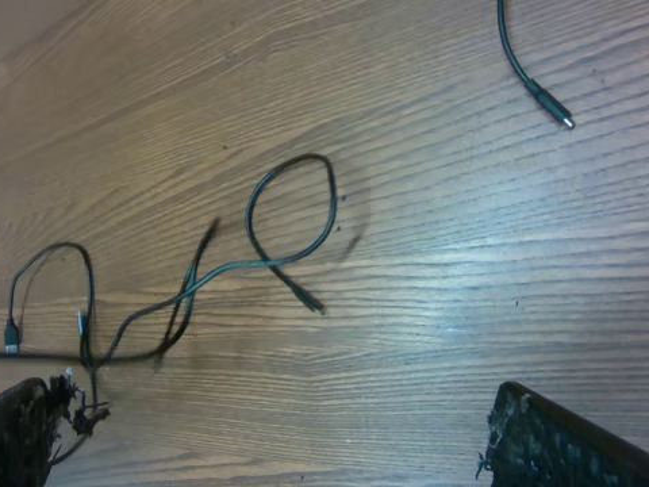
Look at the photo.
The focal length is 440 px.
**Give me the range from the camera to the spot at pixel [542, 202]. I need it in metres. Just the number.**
0.31

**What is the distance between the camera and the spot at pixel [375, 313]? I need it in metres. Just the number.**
0.35

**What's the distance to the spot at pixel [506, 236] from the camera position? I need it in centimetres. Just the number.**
32

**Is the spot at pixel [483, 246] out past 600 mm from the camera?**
no

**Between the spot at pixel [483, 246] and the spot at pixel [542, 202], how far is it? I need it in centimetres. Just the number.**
5

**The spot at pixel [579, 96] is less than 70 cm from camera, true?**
yes

